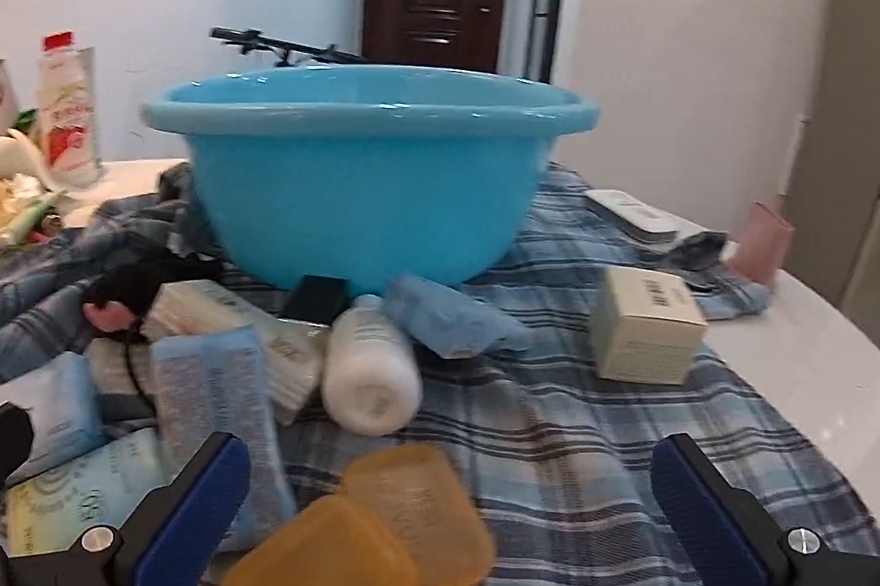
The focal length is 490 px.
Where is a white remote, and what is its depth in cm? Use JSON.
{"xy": [632, 217], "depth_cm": 41.8}
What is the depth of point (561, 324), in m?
0.28
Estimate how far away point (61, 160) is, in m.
0.40
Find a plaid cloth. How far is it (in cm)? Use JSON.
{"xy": [608, 512], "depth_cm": 16.9}
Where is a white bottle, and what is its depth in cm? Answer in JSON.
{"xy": [371, 371], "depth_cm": 17.9}
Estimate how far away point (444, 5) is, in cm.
338.4
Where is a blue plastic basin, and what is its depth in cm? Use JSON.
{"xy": [365, 181], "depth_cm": 21.4}
